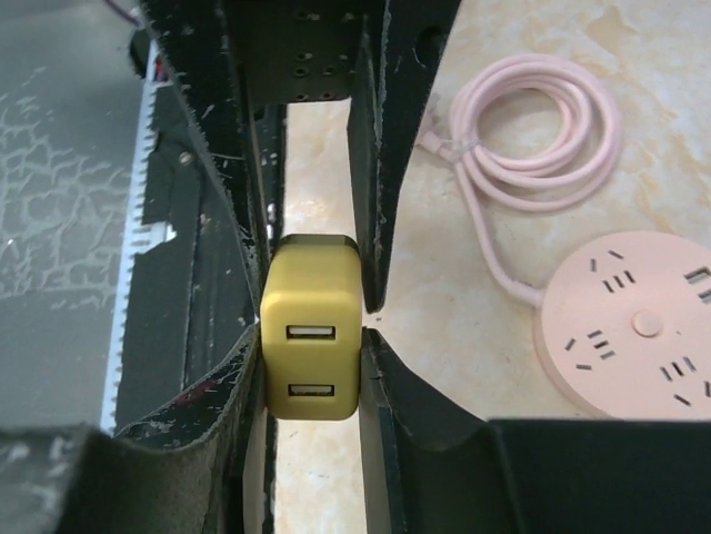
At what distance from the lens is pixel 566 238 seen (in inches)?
12.42

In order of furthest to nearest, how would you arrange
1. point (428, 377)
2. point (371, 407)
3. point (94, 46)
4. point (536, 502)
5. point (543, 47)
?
point (94, 46), point (543, 47), point (428, 377), point (371, 407), point (536, 502)

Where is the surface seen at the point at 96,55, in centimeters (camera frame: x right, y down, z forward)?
(-24.9, -20.3, 44.7)

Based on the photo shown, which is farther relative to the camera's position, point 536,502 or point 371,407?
point 371,407

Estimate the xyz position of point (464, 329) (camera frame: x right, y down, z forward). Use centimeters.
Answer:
(7.0, 4.0, 31.2)

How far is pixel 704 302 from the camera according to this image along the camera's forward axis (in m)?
0.263

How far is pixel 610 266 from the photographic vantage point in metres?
0.278

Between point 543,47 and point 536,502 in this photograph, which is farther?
point 543,47

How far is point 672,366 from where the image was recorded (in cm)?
25.7

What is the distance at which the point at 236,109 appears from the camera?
0.116 m

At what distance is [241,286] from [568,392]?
0.224m

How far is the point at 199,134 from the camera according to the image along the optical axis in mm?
119

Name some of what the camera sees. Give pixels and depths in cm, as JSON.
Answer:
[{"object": "plug", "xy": [310, 328], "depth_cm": 12.0}]

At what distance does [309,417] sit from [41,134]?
44.2 cm

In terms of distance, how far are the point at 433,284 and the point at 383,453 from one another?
248mm

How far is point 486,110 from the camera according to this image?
353 mm

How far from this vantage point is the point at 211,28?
0.345 ft

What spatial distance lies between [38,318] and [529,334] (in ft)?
1.217
